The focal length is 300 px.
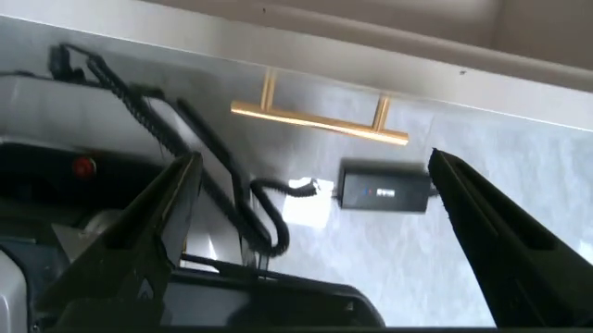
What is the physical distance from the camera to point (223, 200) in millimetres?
487
